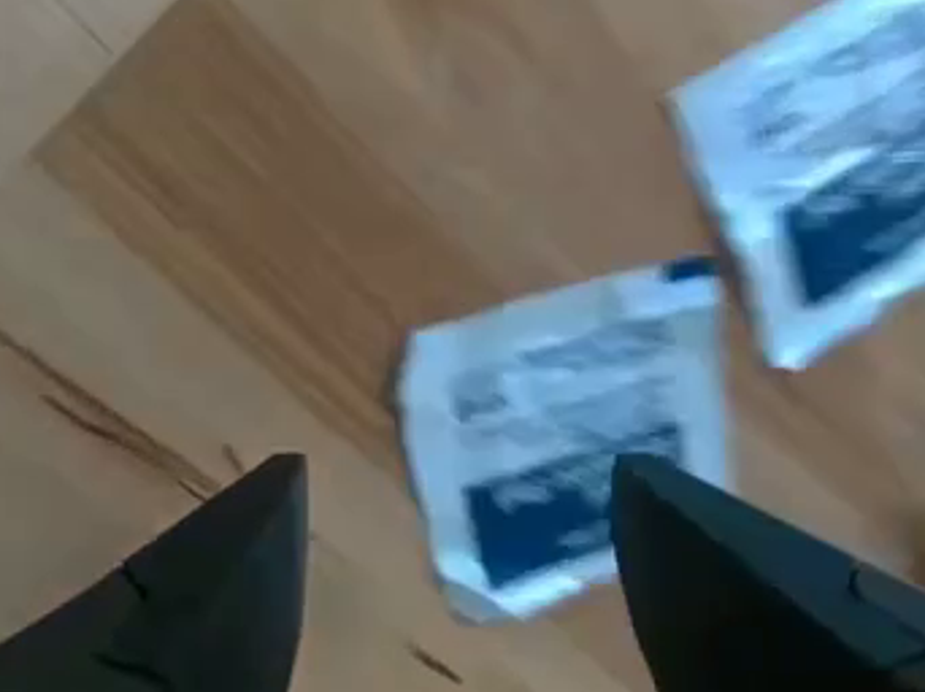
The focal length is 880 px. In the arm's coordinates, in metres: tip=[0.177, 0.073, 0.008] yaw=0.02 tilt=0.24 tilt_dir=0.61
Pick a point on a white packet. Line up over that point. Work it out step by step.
White packet: at (856, 171)
Where the gripper would land: (412, 407)
Error right in the picture: about 0.081 m
Error up in the picture: about 0.037 m
Picture right, in the arm's axes = (cos(yaw), sin(yaw)) = (cos(0.02), sin(0.02)) = (1.000, 0.020)
Picture up, in the arm's axes = (-sin(yaw), cos(yaw)) = (-0.020, 1.000)
Move = error right * picture right + error up * picture up = 0.081 * (1.000, 0.020) + 0.037 * (-0.020, 1.000) = (0.080, 0.039) m
Target = tip + move = (0.177, 0.073) + (0.080, 0.039) = (0.257, 0.112) m
Length of the move = sqrt(0.080^2 + 0.039^2) = 0.089 m
Lined up to begin with (within 0.02 m)? 0.089 >= 0.02, so no
